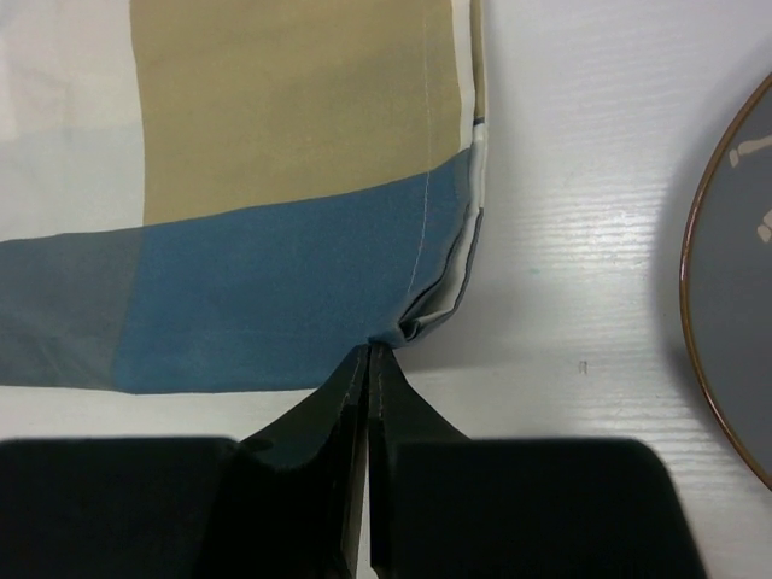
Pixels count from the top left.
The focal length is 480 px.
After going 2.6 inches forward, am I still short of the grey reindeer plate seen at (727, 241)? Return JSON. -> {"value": false}
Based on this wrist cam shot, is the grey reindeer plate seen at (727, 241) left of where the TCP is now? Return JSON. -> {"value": false}
